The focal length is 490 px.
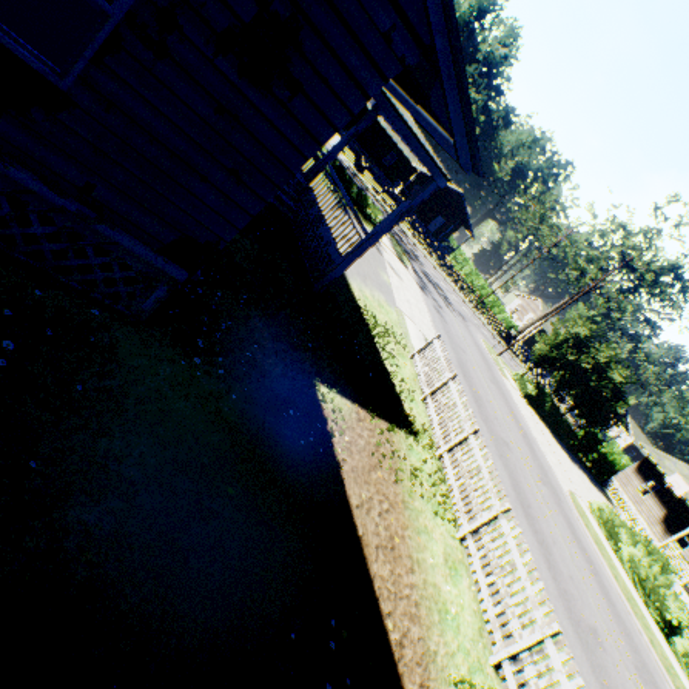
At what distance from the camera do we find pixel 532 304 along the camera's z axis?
72351 mm

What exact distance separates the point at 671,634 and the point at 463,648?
19121 mm

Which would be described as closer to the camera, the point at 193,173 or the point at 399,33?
the point at 399,33

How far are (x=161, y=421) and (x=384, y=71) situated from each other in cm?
453

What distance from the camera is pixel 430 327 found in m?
23.4

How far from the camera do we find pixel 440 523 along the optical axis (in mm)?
9810

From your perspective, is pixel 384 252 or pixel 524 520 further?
pixel 384 252

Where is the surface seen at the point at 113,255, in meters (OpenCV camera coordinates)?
(-2.69, -1.04, 5.97)

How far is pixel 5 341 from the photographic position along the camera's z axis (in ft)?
15.7

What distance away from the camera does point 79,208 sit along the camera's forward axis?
533cm

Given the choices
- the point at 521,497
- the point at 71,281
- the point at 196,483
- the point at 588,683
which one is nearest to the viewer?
the point at 196,483

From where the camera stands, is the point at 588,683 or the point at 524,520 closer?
the point at 588,683

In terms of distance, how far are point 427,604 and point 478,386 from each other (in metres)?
17.0

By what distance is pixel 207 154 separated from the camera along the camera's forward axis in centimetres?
537

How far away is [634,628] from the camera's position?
16943 mm

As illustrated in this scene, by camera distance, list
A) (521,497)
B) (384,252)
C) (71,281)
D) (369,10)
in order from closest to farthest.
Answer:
(369,10) < (71,281) < (521,497) < (384,252)

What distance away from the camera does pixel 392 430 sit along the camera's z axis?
36.2 feet

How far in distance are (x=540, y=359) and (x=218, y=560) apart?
3478 centimetres

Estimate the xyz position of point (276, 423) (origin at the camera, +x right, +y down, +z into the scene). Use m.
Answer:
(-1.01, 1.21, 7.57)

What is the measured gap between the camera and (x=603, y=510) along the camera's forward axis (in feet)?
81.6

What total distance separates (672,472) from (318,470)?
4003 centimetres

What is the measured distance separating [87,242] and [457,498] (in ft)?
28.4

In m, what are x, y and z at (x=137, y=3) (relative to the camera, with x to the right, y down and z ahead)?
(-1.75, -2.91, 4.40)
